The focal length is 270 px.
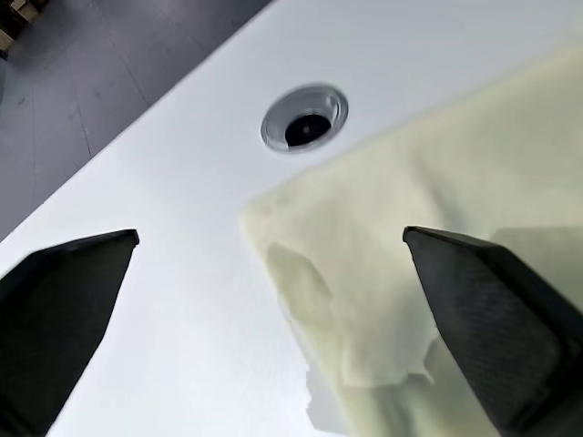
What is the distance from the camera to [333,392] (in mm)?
126

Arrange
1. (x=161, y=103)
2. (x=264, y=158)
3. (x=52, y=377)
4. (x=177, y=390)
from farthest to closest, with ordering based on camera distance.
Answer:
(x=161, y=103)
(x=264, y=158)
(x=177, y=390)
(x=52, y=377)

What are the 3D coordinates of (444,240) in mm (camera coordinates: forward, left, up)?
(78, -43, -3)

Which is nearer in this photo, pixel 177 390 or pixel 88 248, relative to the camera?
pixel 88 248

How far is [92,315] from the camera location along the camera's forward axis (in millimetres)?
77

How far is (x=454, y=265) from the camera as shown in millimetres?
74

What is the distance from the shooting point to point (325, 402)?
126 mm

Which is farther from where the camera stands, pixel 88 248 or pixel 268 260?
pixel 268 260

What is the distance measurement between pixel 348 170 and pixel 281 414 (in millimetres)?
139

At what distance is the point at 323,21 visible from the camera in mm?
245

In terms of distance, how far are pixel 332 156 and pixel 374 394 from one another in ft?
0.449

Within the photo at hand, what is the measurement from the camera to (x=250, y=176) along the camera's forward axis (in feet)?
0.674

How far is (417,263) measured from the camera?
0.093m

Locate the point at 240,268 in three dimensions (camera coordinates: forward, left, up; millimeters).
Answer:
(175, 32, -23)

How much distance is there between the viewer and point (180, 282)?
0.620 ft

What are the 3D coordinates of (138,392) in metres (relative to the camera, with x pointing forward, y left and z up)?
(0.167, 0.092, -0.098)

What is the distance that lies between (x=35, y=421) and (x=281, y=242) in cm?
12.8

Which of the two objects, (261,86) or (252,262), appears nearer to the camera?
(252,262)

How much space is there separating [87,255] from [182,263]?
0.402ft

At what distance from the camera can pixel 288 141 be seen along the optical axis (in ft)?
0.681

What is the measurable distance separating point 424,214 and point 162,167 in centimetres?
22.1

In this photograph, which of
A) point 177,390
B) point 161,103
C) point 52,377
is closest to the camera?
point 52,377

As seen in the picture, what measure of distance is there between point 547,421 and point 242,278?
145 mm
